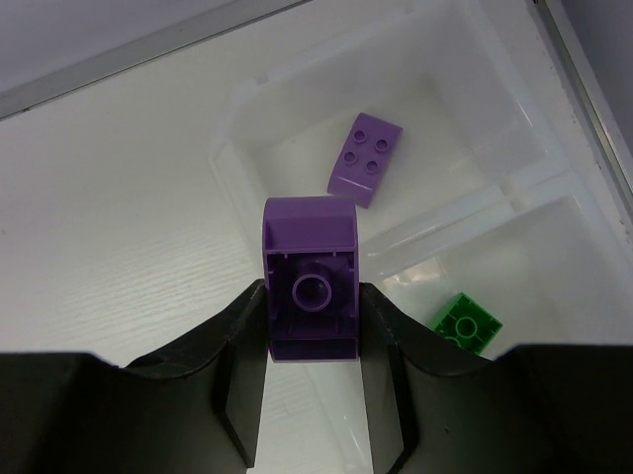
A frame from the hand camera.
Operator: What is the true 3D distance from the surface at x=39, y=345 to the surface at x=386, y=210 in centimeters? Format: JSON
Robot: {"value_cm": 28.0}
Operator: What's nearer the camera in this picture, the surface at x=283, y=415 or the surface at x=276, y=236? Format: JSON
Robot: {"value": "surface at x=276, y=236"}
Operator: What depth does the camera see the surface at x=386, y=210 at in centimeters? Format: JSON
Robot: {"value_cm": 27.6}
Operator: Which is more close to camera, the surface at x=107, y=74 or the surface at x=372, y=89? Format: JSON
Robot: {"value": "surface at x=372, y=89"}
